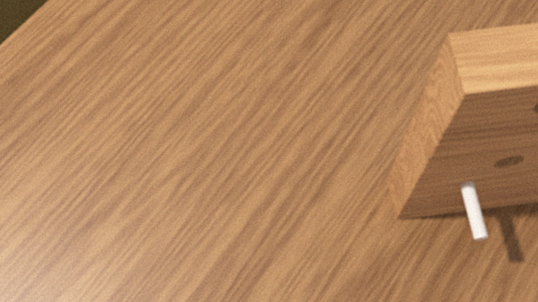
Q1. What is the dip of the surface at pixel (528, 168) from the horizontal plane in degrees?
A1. 90°.

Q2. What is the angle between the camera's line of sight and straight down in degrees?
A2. 24°.

